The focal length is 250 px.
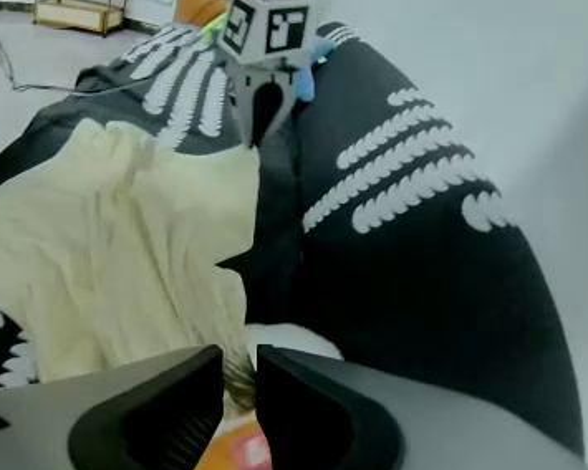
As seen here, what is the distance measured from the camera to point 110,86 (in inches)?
15.74

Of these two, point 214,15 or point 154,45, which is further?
point 214,15

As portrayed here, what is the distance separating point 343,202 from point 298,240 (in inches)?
4.04

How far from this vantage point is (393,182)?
0.335m

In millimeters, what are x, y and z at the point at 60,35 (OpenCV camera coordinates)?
(-1507, -1385, 937)

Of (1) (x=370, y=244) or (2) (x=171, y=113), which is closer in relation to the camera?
(1) (x=370, y=244)

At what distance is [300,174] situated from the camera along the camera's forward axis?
537mm

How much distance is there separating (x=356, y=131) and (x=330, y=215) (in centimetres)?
17.2

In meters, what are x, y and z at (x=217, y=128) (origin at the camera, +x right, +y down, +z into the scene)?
(-0.160, -0.235, 0.501)

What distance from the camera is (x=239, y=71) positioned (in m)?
0.257

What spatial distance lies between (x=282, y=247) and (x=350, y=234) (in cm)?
11.4

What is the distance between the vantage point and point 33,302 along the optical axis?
0.549ft

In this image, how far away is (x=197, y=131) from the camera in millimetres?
464

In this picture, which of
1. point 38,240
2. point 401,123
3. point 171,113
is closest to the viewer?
point 38,240

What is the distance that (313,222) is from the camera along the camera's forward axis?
0.432m

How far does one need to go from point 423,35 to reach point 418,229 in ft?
1.560

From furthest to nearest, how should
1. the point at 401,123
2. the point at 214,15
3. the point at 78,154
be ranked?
the point at 214,15
the point at 401,123
the point at 78,154

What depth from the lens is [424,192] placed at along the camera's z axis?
11.64 inches

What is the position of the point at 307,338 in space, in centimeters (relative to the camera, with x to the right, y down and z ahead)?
(1.7, 11.1, 26.5)

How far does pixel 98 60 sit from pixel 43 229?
1543 mm

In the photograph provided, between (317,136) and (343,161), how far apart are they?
0.492ft

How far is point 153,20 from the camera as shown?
1.349 metres
